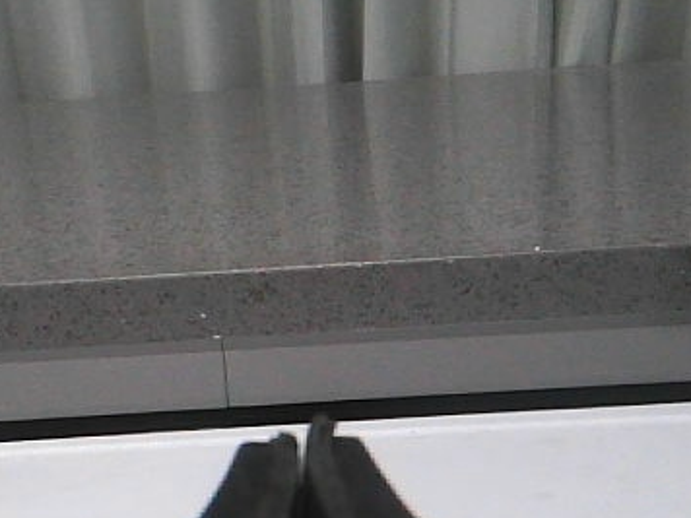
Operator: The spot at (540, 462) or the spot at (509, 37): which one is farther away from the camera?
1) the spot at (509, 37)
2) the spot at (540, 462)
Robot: 1)
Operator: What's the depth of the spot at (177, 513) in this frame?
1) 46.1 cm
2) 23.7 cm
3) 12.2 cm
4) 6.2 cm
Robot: 1)
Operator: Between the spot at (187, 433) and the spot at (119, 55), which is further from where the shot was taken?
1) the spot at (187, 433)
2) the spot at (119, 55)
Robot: 2)
